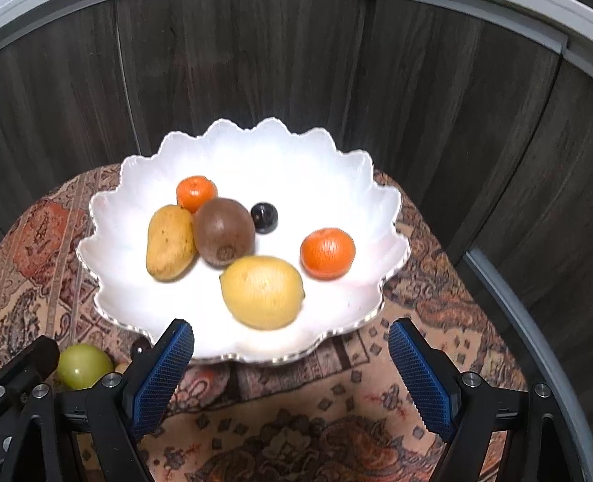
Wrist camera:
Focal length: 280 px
Prompt: Is the point at (186, 259) less than 0.4 meters away from where the picture was taken?
Response: yes

Prompt: What is the distance between the camera and the point at (330, 144)? Round it.
Response: Close to 0.30 meters.

Prompt: Need depth of the point at (318, 279) from the camera. Round it.
Response: The point at (318, 279) sits about 0.25 meters away.

Prompt: Checking: how far is the point at (244, 288) from my camera right now? Round it.
Response: Around 0.19 meters.

Prompt: Camera distance of the point at (316, 225)? Round it.
Response: I'd estimate 0.29 meters.

Prompt: I'm wondering how far the point at (318, 279) is from the point at (308, 320). Round it.
Response: Around 0.05 meters, point to point.

Prompt: If you stretched a string from the point at (244, 288) straight to the point at (316, 225), how long would it be? Round it.
Response: About 0.13 meters apart.

Prompt: how far between the point at (378, 211) and the point at (186, 259)
Round it.
Response: Just about 0.18 meters.

